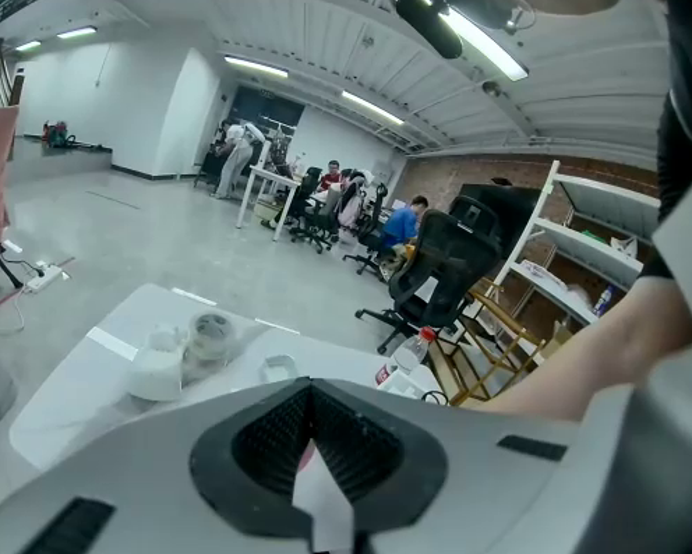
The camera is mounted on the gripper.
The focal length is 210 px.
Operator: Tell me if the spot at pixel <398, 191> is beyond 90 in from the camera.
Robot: Yes
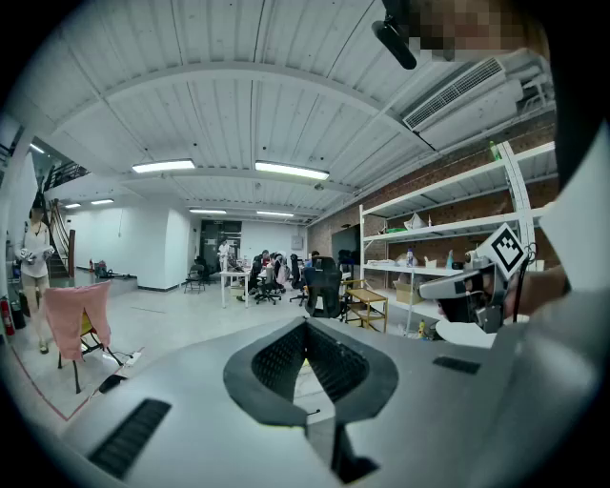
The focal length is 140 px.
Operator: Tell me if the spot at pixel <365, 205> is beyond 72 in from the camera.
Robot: Yes
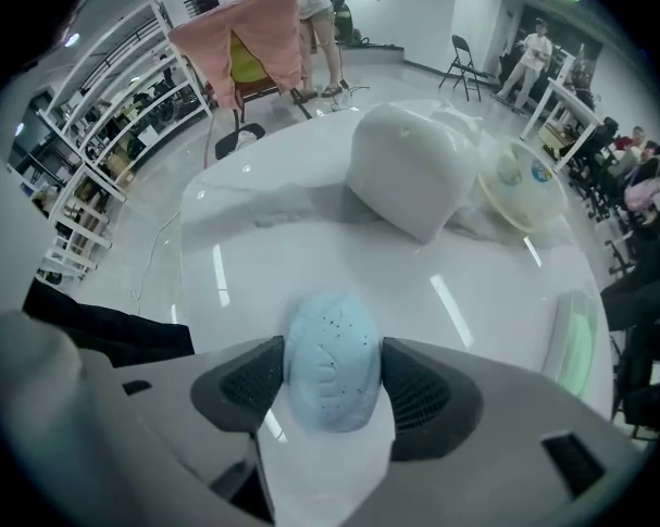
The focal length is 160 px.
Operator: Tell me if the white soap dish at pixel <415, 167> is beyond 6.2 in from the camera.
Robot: No
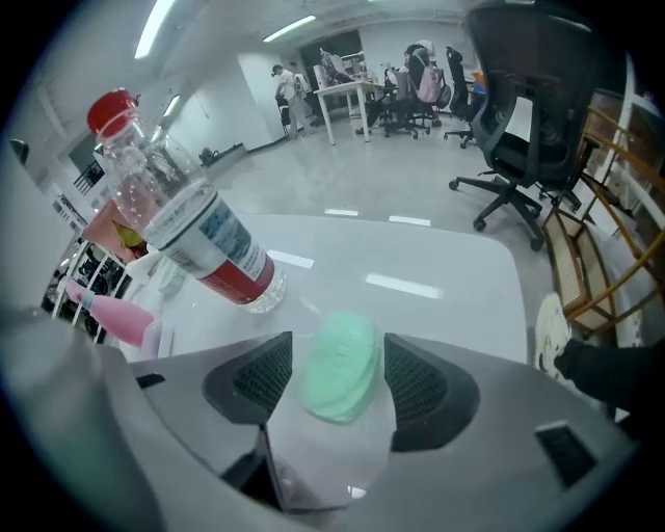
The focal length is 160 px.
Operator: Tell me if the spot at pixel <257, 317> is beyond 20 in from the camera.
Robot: No
